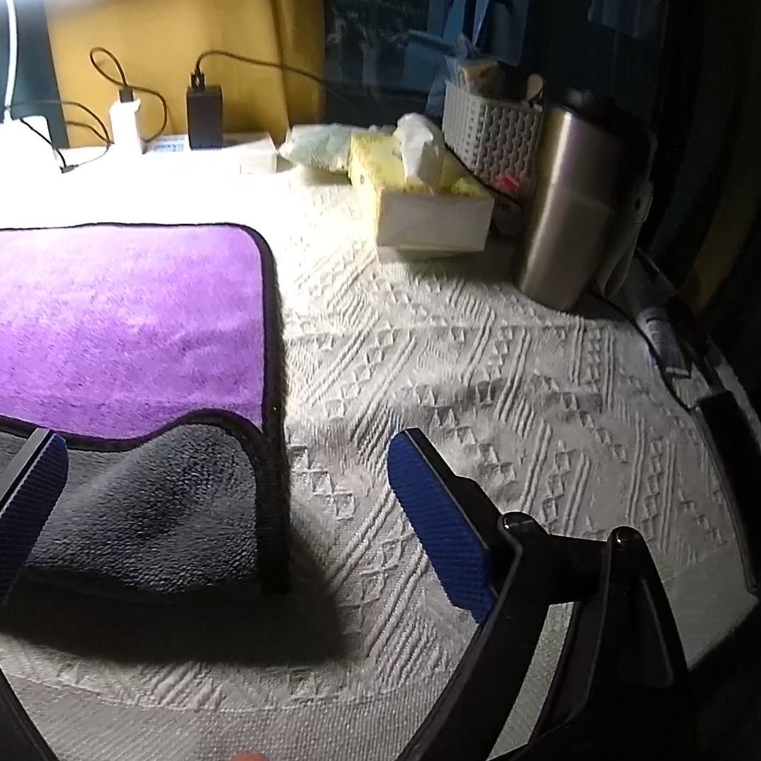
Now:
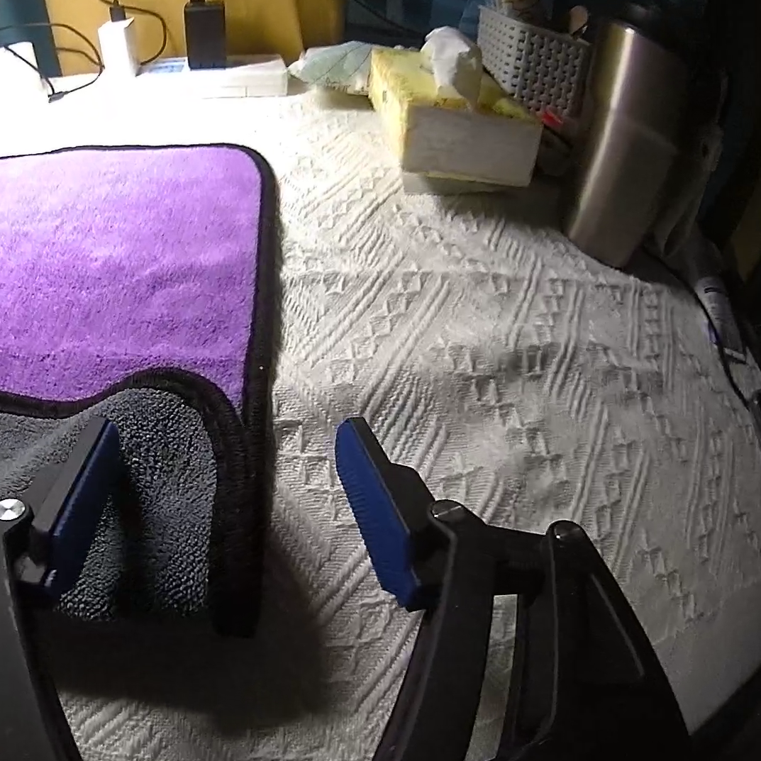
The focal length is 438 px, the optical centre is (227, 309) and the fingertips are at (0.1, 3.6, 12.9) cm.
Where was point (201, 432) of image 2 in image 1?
[241, 453]
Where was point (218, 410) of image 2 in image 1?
[252, 436]
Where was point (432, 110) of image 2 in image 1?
[401, 196]
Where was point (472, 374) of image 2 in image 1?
[435, 405]
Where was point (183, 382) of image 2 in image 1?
[223, 418]
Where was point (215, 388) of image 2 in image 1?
[248, 422]
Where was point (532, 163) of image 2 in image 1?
[485, 232]
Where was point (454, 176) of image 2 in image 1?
[420, 247]
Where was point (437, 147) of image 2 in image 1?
[405, 225]
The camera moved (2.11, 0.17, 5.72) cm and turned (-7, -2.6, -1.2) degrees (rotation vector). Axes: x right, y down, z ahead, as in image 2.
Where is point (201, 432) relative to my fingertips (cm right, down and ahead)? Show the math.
Same point in image 1: (241, 453)
Lens distortion: small
Without the rotation = (241, 453) rotated by (7, 2.6, 1.2) degrees = (258, 396)
Disparity in x = 258 - 201 = 57 px
Pixels from centre = 258 - 227 = 31 px
Depth = (focal length * move right - pixels from centre * move ahead) / disparity = (438 * 2.11 - 31 * 5.72) / 57 = (924.18 - 177.32) / 57 = 746.86 / 57 = 13.1 cm
Right of the camera = (x - centre x) * depth / focal length = (201 - 227) * 13.1 / 438 = -0.8 cm
Down from the camera = (y - centre y) * depth / focal length = (432 - 309) * 13.1 / 438 = 3.7 cm
Offset = (right, down, depth) - fingertips = (-0.8, 3.7, 13.1) - (0.1, 3.6, 12.9) = (-0.9, 0.1, 0.2) cm
Would closing now pinch that exact spot? yes
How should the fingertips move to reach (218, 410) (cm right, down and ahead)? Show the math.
Same point in image 1: (252, 436)
Lens distortion: small
Without the rotation = (252, 436) rotated by (7, 2.6, 1.2) degrees = (269, 381)
Disparity in x = 269 - 218 = 51 px
Pixels from centre = 269 - 227 = 42 px
Depth = (focal length * move right - pixels from centre * move ahead) / disparity = (438 * 2.11 - 42 * 5.72) / 51 = (924.18 - 240.24) / 51 = 683.94 / 51 = 13.4 cm
Right of the camera = (x - centre x) * depth / focal length = (218 - 227) * 13.4 / 438 = -0.3 cm
Down from the camera = (y - centre y) * depth / focal length = (410 - 309) * 13.4 / 438 = 3.1 cm
Offset = (right, down, depth) - fingertips = (-0.3, 3.1, 13.4) - (0.1, 3.6, 12.9) = (-0.4, -0.5, 0.5) cm
Would closing now pinch that exact spot? maybe
